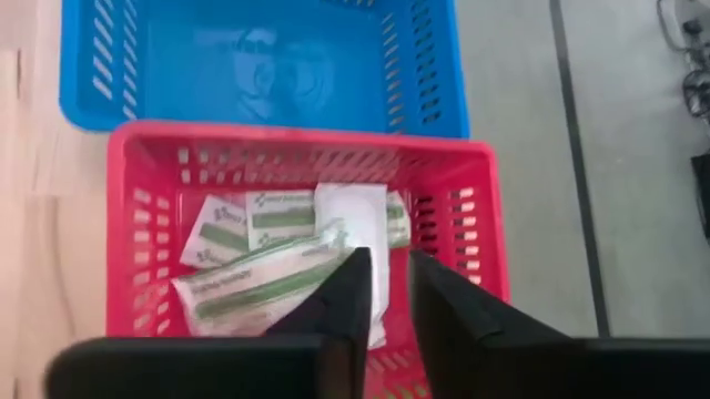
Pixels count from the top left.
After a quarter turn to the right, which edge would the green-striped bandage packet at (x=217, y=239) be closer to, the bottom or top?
Top.
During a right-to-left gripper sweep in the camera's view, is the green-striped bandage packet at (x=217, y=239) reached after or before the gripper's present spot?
After.
